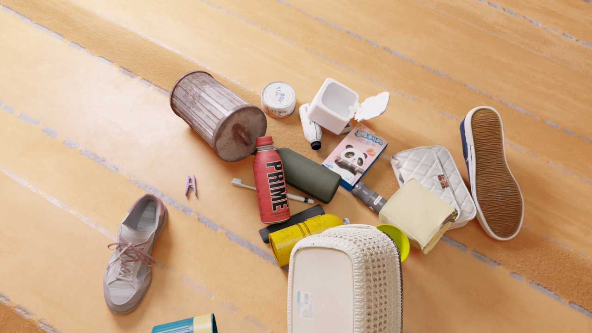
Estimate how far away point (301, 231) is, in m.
0.825
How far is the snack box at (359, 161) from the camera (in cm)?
97.9
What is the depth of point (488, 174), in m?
0.901
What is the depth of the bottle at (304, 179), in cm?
92.8
